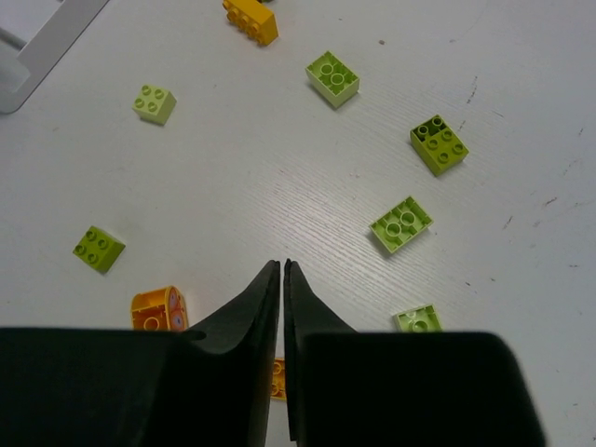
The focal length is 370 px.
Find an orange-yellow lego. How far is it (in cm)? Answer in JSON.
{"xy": [158, 309], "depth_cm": 30.2}
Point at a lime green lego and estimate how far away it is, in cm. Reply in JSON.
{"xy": [331, 78], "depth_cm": 36.3}
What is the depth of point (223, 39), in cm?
41.6
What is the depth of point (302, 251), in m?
0.343
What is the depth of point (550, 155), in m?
0.342
